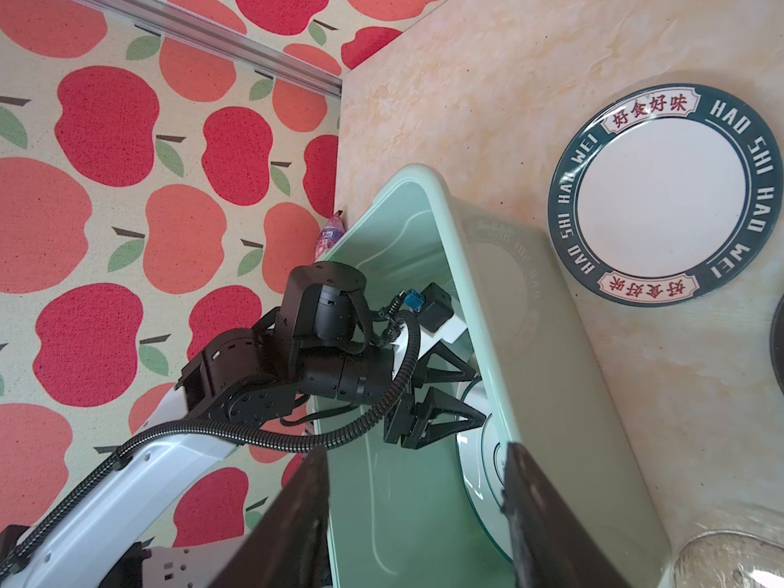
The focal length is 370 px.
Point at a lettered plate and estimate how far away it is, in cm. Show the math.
Location: (668, 180)
Opposite edges: (639, 91), (690, 298)
Size in pixels = √((690 − 639)² + (298 − 91)²) = 213 px
Real size ≈ 18.2 cm
Depth = focal length × real size ÷ size in pixels = 370 × 18.2 ÷ 213 = 31.6 cm
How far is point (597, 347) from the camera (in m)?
0.363
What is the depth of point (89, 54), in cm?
59.7
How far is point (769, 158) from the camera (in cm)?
27.1
